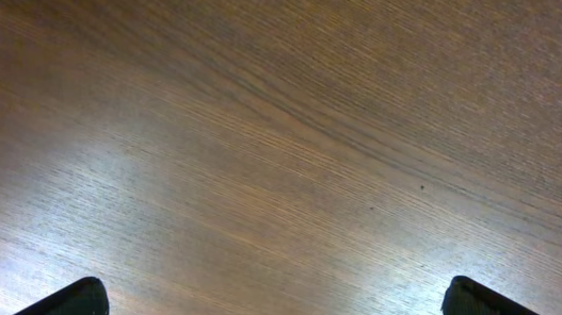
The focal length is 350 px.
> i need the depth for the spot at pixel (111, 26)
23 centimeters
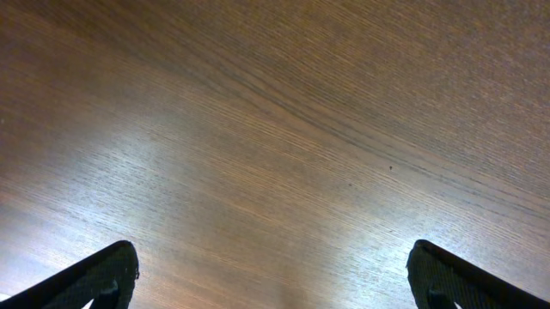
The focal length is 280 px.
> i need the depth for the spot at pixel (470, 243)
27 centimeters
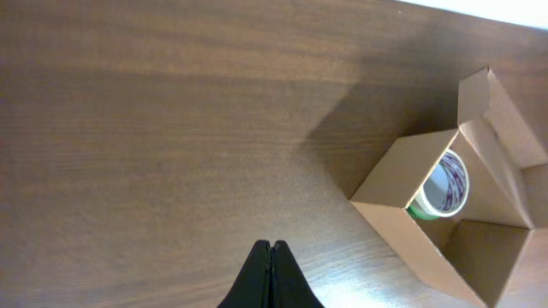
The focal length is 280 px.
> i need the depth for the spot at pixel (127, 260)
30 centimeters
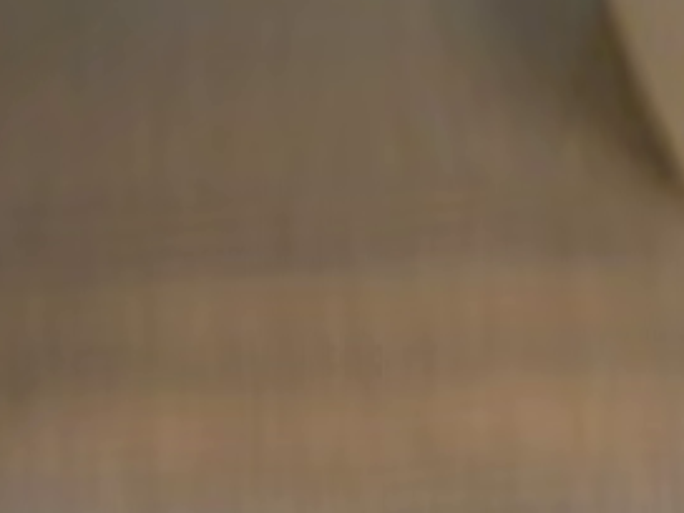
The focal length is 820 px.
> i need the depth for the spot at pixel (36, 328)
33 centimeters
